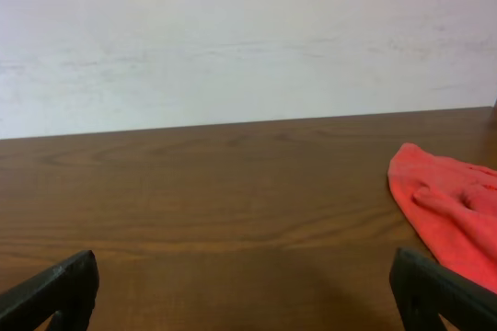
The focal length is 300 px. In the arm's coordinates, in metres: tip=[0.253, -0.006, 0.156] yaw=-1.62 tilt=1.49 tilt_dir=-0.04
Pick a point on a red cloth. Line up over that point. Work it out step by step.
Red cloth: at (468, 203)
Where the gripper would land: below the picture
Error right in the picture ~ 0.265 m
Error up in the picture ~ 0.229 m
Picture right, in the arm's axes = (cos(yaw), sin(yaw)) = (cos(-1.62), sin(-1.62)) = (-0.049, -0.999)
Picture up, in the arm's axes = (-sin(yaw), cos(yaw)) = (0.999, -0.049)
Move = error right * picture right + error up * picture up = 0.265 * (-0.049, -0.999) + 0.229 * (0.999, -0.049) = (0.216, -0.276) m
New position = tip + move = (0.253, -0.006) + (0.216, -0.276) = (0.469, -0.282) m
Distance to move = sqrt(0.216**2 + (-0.276)**2) = 0.350 m
Lined up before moving (within 0.02 m)? 0.350 >= 0.02, so no
